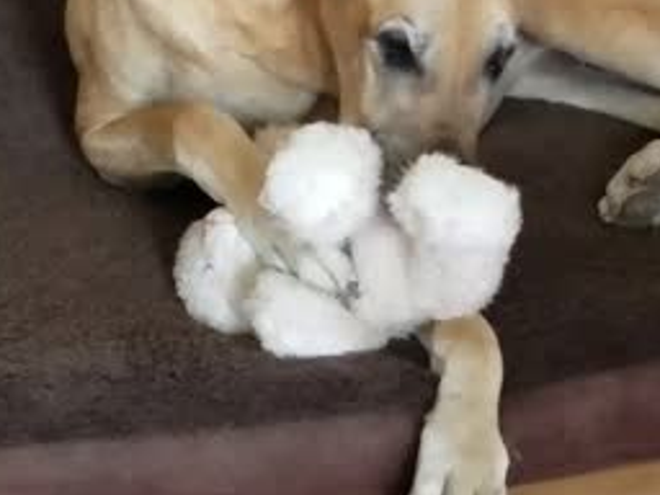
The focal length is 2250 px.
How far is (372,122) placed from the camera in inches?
80.5

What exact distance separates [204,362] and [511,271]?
1.14 feet

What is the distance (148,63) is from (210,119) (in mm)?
156

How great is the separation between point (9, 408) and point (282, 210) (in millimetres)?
288

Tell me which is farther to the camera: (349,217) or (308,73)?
(308,73)

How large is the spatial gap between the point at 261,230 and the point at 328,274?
0.11 meters

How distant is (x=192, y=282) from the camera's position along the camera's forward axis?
2046mm

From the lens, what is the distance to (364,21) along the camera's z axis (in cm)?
205

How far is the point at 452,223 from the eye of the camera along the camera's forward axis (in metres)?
1.84

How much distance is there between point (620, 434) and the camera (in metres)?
2.00

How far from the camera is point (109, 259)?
85.8 inches

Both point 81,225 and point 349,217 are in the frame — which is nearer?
point 349,217

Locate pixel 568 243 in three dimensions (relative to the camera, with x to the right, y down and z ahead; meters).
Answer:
(0.24, 0.00, 2.23)

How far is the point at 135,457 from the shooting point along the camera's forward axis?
1892 mm

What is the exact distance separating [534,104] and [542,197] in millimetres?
250

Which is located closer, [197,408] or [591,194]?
[197,408]

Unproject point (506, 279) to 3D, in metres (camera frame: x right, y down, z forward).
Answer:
(0.17, 0.03, 2.15)

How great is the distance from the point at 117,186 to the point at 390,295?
1.63ft

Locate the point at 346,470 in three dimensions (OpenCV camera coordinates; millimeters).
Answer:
(15, 191, 1932)

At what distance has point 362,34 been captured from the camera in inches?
80.9

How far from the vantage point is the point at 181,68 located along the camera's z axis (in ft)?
7.51
